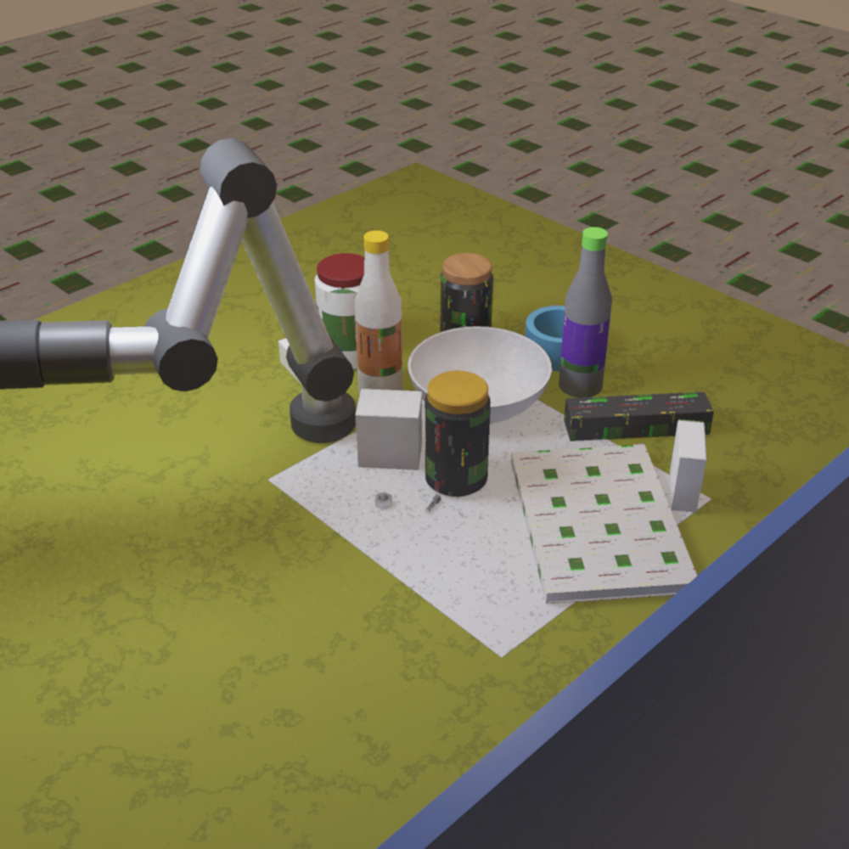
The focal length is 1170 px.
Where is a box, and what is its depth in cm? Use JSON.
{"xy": [389, 429], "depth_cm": 141.0}
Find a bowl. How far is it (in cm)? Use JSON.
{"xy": [489, 358], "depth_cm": 160.2}
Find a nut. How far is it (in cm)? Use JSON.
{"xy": [383, 500], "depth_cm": 139.9}
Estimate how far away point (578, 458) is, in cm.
143.9
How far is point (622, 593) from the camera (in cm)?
126.7
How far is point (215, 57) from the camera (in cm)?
534.9
